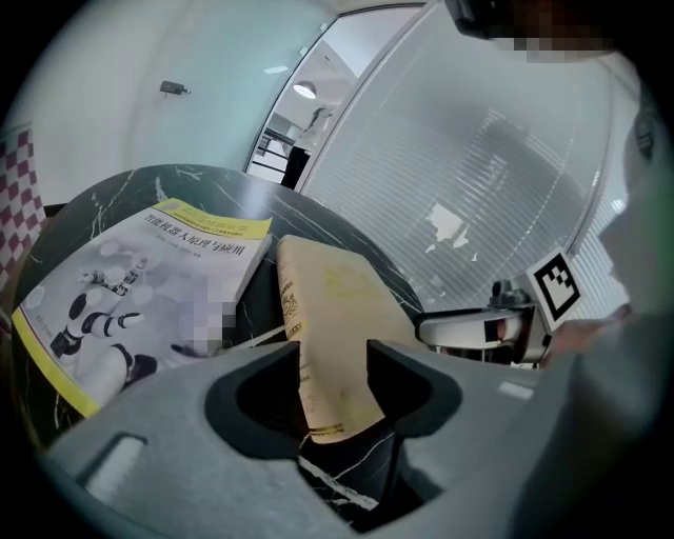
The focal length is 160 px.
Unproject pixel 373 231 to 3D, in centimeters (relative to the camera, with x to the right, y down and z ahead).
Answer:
(14.8, -14.7, 63.8)

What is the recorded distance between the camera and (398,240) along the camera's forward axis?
1.921 ft

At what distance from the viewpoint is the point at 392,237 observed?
598 millimetres

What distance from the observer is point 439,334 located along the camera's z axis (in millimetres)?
131

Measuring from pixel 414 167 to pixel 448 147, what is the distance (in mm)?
150

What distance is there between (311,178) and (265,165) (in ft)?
3.83

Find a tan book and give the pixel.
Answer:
(337, 304)

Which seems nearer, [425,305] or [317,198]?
[425,305]

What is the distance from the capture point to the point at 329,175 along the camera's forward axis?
28.63 inches

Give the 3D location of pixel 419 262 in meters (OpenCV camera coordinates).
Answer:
(0.303, -0.015, 0.549)

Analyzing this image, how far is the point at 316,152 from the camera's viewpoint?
721 mm

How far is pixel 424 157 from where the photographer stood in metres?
0.48

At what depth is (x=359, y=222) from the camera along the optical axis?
0.67m

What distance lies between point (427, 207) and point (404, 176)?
0.15 m

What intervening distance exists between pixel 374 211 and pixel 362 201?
0.231 feet

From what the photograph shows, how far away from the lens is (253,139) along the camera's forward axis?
3.612 feet

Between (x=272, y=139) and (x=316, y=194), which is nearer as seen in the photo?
(x=316, y=194)

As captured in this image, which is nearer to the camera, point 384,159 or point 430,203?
point 430,203
